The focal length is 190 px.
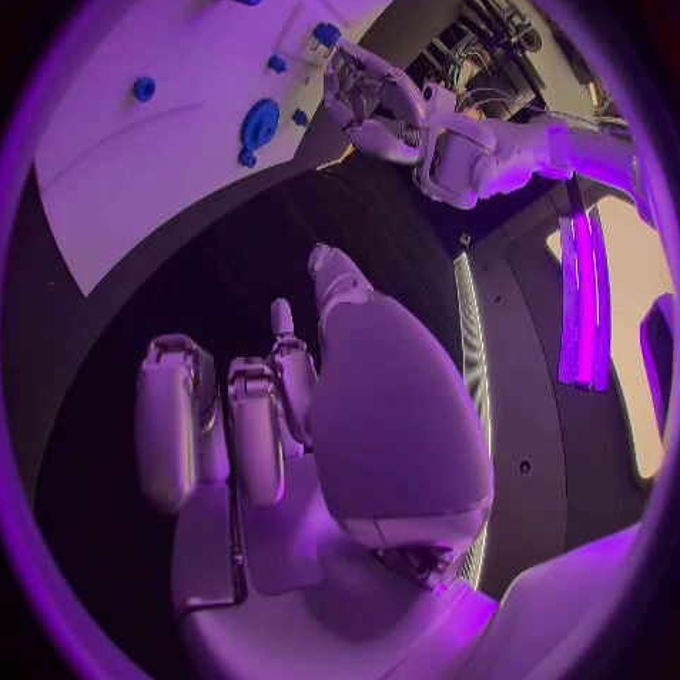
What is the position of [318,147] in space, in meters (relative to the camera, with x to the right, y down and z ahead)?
(-0.052, -0.397, 0.398)

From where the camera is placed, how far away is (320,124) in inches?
12.23

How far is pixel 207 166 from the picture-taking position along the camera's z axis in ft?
0.517

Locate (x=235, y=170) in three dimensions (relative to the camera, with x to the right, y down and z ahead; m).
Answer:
(-0.149, -0.197, 0.211)

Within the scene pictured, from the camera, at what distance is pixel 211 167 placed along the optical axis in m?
0.166

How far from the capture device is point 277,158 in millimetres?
283

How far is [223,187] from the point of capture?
0.720ft

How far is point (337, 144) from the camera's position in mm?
480

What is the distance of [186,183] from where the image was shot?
0.478ft

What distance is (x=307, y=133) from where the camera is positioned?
302 millimetres

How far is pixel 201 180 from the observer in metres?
0.166

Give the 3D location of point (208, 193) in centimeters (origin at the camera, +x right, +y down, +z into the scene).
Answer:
(-17.6, -15.9, 19.3)
